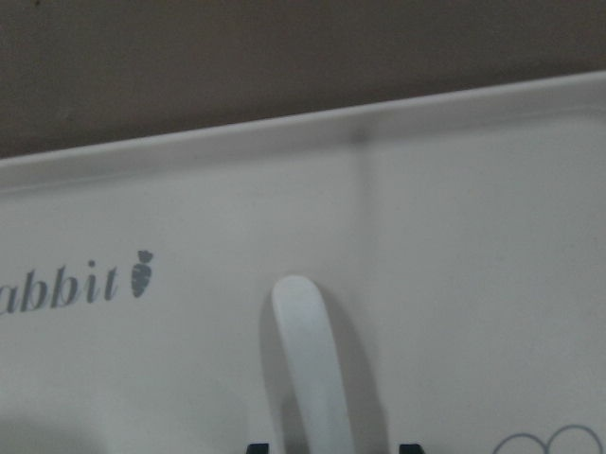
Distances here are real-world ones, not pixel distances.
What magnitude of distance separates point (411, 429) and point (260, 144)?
0.380 feet

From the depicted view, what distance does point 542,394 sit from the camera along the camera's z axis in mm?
158

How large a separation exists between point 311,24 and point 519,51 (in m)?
0.072

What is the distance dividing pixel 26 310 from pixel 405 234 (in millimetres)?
139

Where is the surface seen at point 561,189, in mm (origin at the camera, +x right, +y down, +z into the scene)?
(90, -14, 154)

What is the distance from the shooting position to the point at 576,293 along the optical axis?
15.6cm

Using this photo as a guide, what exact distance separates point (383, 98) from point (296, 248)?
0.060 meters

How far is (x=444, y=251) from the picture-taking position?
156 millimetres

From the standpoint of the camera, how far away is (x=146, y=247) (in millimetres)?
157

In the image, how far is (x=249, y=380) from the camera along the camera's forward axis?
16.0 cm

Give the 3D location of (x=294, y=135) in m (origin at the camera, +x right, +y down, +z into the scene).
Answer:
(-0.003, -0.032, 0.151)

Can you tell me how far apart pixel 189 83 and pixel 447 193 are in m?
0.098

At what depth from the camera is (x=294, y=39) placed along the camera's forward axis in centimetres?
15.3

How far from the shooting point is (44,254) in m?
0.158

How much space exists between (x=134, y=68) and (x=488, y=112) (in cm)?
12.3

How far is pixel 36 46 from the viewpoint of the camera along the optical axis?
154 mm

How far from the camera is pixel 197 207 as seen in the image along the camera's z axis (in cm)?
15.6

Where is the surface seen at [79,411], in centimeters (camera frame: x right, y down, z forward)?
(-8.3, 6.7, 16.2)
